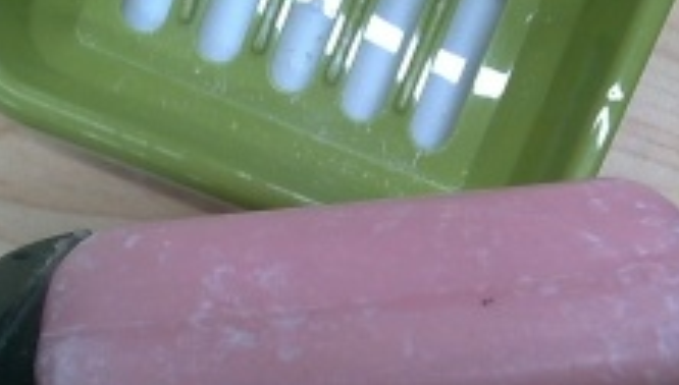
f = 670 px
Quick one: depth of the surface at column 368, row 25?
15.5 cm.
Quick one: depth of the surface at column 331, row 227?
7.2 cm.
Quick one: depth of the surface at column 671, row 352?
6.7 cm.
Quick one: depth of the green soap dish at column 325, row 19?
15.4 cm.
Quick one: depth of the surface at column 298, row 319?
6.5 cm.
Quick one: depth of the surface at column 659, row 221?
7.6 cm.
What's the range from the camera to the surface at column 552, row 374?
6.5 cm.
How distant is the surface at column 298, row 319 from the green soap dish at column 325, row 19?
10.3 cm.
